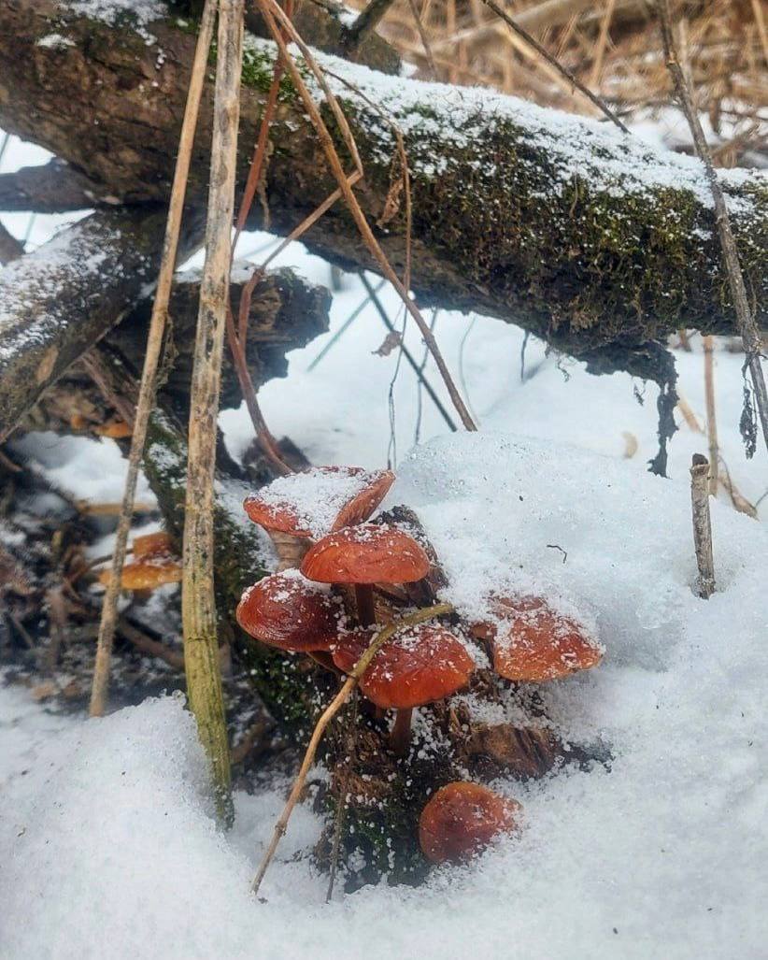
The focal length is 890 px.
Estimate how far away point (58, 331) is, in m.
0.31
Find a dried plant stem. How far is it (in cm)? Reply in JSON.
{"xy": [333, 712], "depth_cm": 22.7}
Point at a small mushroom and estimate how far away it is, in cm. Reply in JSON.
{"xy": [316, 505], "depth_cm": 27.1}
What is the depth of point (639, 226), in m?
0.34
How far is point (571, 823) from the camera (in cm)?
23.6
